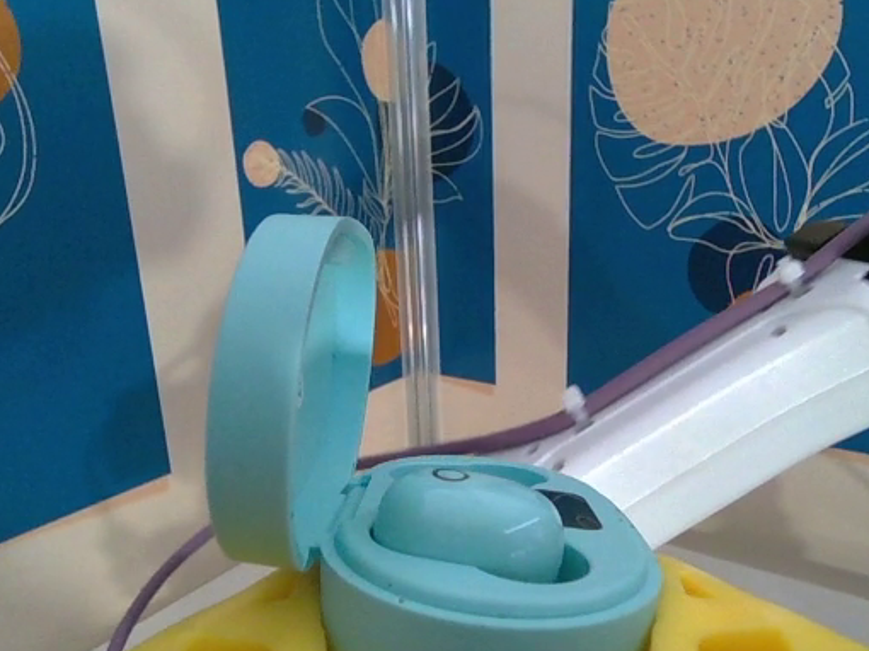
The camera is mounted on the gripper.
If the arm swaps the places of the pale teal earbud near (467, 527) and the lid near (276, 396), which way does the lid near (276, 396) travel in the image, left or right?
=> Right
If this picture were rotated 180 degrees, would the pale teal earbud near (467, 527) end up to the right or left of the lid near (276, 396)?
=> Left
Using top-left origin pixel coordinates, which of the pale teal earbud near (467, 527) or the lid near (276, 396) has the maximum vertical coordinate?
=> The pale teal earbud
